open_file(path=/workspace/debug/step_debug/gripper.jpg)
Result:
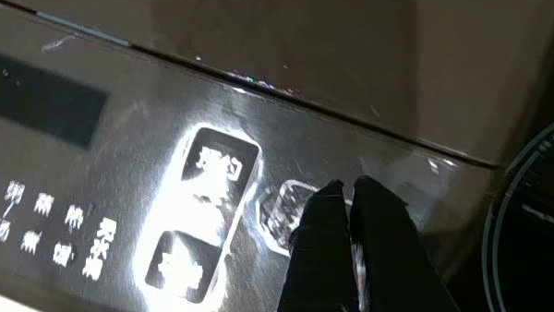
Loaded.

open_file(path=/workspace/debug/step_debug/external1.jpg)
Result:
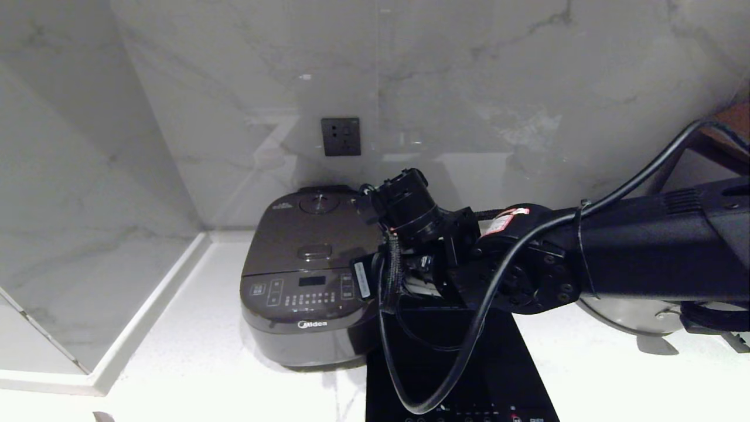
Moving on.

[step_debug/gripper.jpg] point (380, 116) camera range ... 16 centimetres
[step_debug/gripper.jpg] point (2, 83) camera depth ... 18 centimetres
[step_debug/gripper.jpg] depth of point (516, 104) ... 16 centimetres
